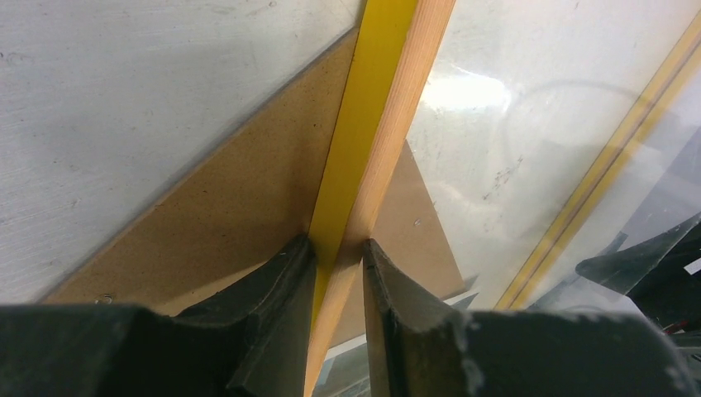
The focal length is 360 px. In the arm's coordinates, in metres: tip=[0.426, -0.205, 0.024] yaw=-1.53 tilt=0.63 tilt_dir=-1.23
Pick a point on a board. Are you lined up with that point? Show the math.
Board: pixel (216, 206)
Going straight down, the gripper lands at: (336, 243)
Offset right in the image ≈ -0.040 m
Offset up in the image ≈ 0.031 m
Image right, in the arm's axes = (cos(yaw), sin(yaw)) = (cos(-1.53), sin(-1.53)) = (0.041, -0.999)
Image up, in the arm's axes = (-sin(yaw), cos(yaw)) = (0.999, 0.041)
Move = offset right × image right + offset up × image up = -0.040 × (0.041, -0.999) + 0.031 × (0.999, 0.041) = (0.029, 0.041) m
Target = tip + move = (0.426, -0.205) + (0.029, 0.041) = (0.455, -0.164) m
Distance to move = √(0.029² + 0.041²) = 0.050 m
Lined up (within 0.02 m)? 0.050 ≥ 0.02, so no
